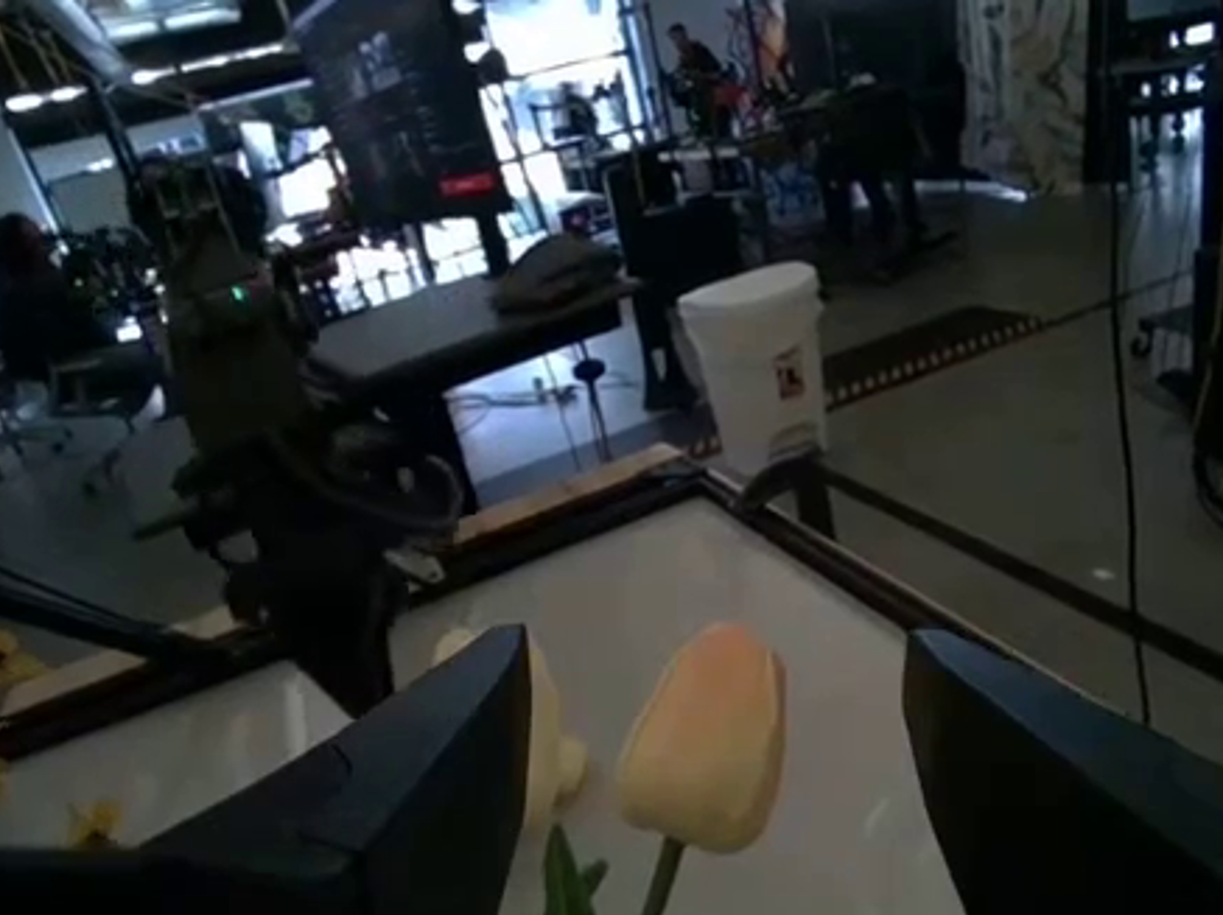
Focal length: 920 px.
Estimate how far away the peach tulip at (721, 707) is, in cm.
18.7
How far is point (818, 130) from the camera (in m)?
4.884
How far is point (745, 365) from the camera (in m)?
2.913
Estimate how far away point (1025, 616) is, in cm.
209.6
